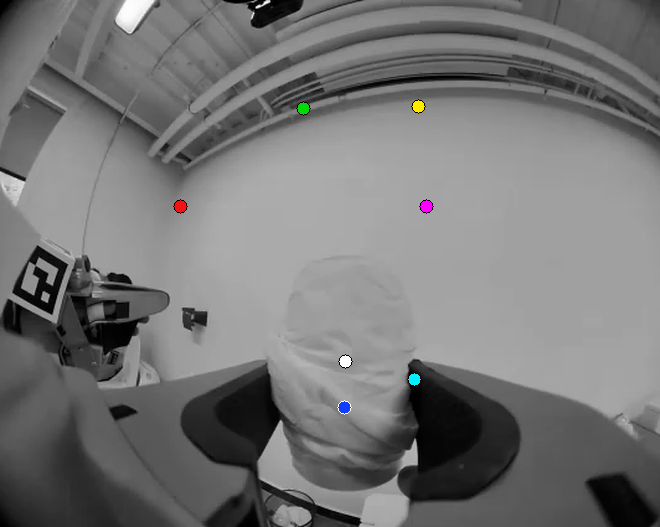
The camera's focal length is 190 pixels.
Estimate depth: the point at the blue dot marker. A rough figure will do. 56 millimeters
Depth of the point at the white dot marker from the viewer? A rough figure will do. 64 millimeters
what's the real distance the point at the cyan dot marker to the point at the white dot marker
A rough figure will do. 32 millimeters
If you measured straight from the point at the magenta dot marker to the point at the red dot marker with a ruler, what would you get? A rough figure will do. 2354 millimeters
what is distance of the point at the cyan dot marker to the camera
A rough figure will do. 66 millimeters
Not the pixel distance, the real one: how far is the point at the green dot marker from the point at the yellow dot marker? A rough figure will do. 801 millimeters
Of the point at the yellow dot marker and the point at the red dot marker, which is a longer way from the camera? The point at the red dot marker
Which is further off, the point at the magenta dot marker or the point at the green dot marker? The point at the green dot marker
